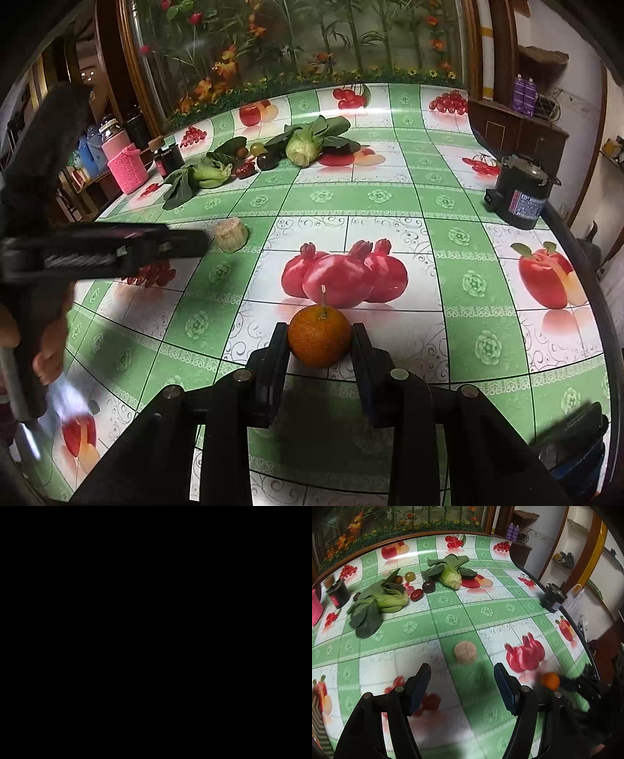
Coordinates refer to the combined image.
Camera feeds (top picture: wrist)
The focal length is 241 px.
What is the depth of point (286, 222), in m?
0.214
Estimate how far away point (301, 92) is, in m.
0.371
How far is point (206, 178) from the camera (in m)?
0.286
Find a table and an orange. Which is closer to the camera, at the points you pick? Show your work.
Table: pixel (460, 202), depth ≈ 20.4 cm
Orange: pixel (320, 337), depth ≈ 9.9 cm
Depths: 9.9 < 20.4
Answer: orange
